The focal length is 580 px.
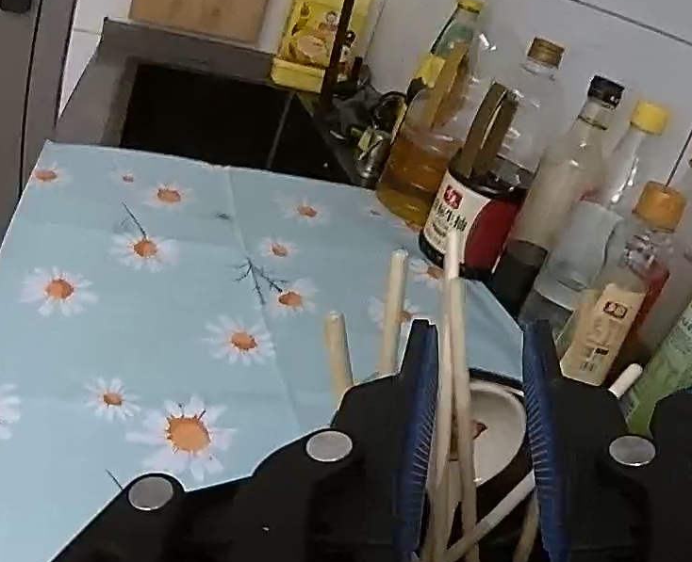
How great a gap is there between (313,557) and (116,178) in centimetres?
56.9

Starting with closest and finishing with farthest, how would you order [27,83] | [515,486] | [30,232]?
[515,486] < [30,232] < [27,83]

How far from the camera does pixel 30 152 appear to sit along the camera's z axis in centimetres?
106.0

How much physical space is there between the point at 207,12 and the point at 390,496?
106.7cm

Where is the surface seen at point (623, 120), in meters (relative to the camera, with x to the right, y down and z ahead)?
(0.265, -0.153, 0.499)

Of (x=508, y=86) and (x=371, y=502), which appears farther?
(x=508, y=86)

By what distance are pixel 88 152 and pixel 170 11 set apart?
49.7 cm

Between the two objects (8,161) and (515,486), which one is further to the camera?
(8,161)

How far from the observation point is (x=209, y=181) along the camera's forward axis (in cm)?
63.4

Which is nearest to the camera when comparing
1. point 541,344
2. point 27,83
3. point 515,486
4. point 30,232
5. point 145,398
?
point 541,344

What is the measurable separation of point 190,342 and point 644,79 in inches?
18.34

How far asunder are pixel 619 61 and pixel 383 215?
320 millimetres

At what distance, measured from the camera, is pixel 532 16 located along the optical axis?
64.2 cm

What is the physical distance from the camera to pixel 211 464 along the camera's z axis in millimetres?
327

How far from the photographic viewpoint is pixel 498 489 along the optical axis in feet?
0.64

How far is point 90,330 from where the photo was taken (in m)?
0.38

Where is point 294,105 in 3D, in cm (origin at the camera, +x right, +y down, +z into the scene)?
(-10.1, -31.4, 103.1)

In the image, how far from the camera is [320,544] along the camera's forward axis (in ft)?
0.24

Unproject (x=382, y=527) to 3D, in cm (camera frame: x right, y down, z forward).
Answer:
(0.3, 3.4, 7.5)

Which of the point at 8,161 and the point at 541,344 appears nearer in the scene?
the point at 541,344

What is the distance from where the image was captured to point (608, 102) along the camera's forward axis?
1.528ft

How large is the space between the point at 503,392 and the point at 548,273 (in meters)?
0.34

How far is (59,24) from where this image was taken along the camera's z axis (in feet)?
3.06
